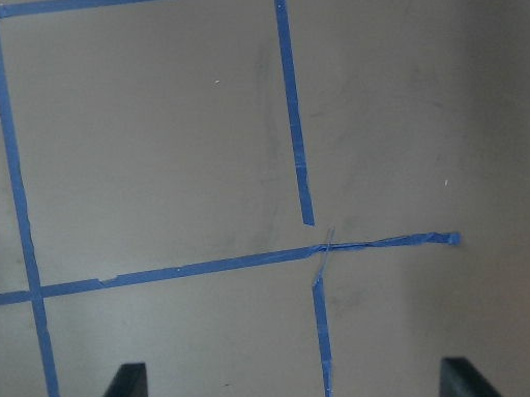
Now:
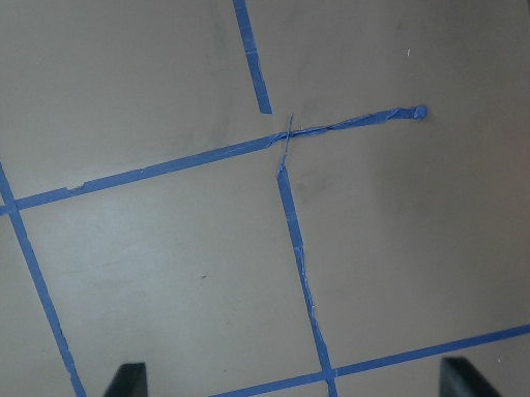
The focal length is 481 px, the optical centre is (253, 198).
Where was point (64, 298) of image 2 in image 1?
[74, 396]
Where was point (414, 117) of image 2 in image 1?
[448, 242]
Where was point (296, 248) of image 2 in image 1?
[324, 362]
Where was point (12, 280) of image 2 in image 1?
[21, 372]
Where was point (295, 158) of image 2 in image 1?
[332, 271]
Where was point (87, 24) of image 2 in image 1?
[147, 122]
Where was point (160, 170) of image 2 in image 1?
[198, 270]
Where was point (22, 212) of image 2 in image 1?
[46, 300]
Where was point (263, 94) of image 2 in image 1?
[308, 206]
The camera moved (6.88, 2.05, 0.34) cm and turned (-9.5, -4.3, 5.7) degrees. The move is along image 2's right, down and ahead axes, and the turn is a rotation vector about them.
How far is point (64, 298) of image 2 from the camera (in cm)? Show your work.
In image 1: (74, 396)
Lens distortion: small
Corrected for the turn = (74, 396) rotated by (9.5, 4.3, -5.7) degrees = (137, 318)
Shift in x = 137 − 64 = 73 px
Pixels from centre = 137 − 253 = -116 px
Depth = (focal length × move right − pixels from centre × move ahead) / shift = (481 × 6.88 − (-116) × 0.34) / 73 = (3309.28 − (-39.44)) / 73 = 3348.72 / 73 = 45.9 cm
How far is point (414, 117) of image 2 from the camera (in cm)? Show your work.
In image 1: (448, 242)
Lens distortion: small
Corrected for the turn = (448, 242) rotated by (9.5, 4.3, -5.7) degrees = (491, 140)
Shift in x = 491 − 414 = 77 px
Pixels from centre = 491 − 253 = 238 px
Depth = (focal length × move right − pixels from centre × move ahead) / shift = (481 × 6.88 − 238 × 0.34) / 77 = (3309.28 − 80.92) / 77 = 3228.36 / 77 = 41.9 cm
